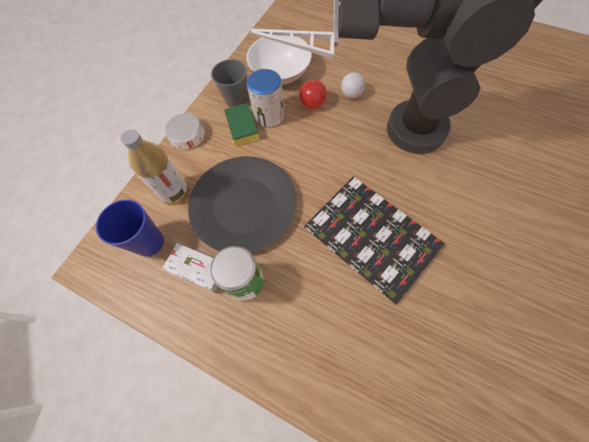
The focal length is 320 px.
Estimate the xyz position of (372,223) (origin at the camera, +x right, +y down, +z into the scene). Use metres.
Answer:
(0.157, 0.005, 0.640)

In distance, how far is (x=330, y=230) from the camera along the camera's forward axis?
637 millimetres

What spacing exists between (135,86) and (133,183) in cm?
165.6

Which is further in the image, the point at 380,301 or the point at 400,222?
the point at 400,222

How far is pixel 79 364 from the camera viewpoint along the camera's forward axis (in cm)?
137.4

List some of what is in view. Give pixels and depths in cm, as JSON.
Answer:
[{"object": "cup", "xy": [231, 76], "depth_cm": 77.0}, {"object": "can", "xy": [185, 131], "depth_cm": 71.9}, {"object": "ball", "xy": [353, 85], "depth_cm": 73.7}]

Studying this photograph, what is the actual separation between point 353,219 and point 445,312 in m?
0.241

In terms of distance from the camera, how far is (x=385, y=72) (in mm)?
814

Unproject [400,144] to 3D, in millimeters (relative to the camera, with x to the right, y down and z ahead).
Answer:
(235, -171, 704)

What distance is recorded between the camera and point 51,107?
197.7 centimetres

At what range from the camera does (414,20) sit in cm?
43.7

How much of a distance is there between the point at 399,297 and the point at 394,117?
39.8 centimetres

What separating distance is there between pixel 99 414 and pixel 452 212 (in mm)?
1528

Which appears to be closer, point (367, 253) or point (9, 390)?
point (367, 253)

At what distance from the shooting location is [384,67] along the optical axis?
82.1 cm

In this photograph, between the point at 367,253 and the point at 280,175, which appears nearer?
the point at 367,253

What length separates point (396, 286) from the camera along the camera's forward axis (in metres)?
0.588

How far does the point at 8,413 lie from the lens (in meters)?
1.164
